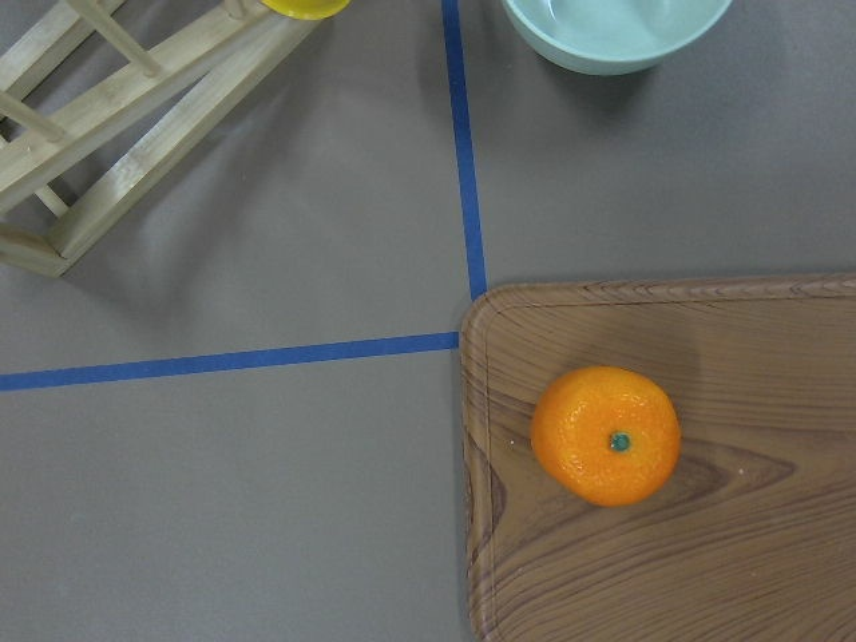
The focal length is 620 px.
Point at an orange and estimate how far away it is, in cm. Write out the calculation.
Pixel: (605, 435)
Edge pixels: (544, 391), (669, 474)
Size in the image = sqrt((669 - 544)^2 + (474 - 391)^2) = 150 px
Physical size: about 7.1 cm
Distance = focal length * physical size / size in the image = 620 * 7.1 / 150 = 29.3 cm
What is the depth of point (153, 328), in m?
0.372
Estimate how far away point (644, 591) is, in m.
0.337
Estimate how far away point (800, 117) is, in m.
0.368
